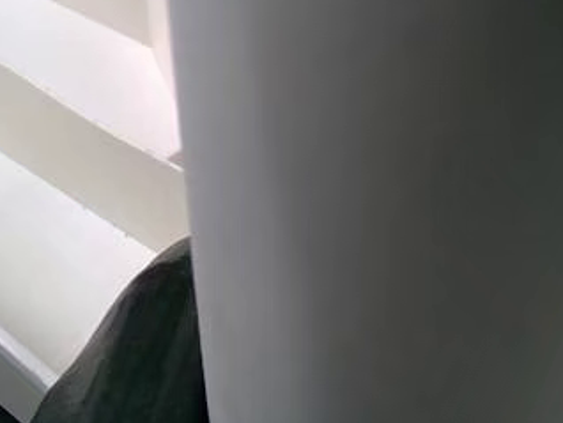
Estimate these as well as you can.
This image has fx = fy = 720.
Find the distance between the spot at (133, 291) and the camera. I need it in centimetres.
About 7.1 centimetres.
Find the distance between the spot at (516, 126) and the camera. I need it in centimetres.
About 4.7 centimetres.
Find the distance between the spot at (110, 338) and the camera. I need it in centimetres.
About 6.6 centimetres.
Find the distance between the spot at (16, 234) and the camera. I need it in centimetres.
About 17.4 centimetres.
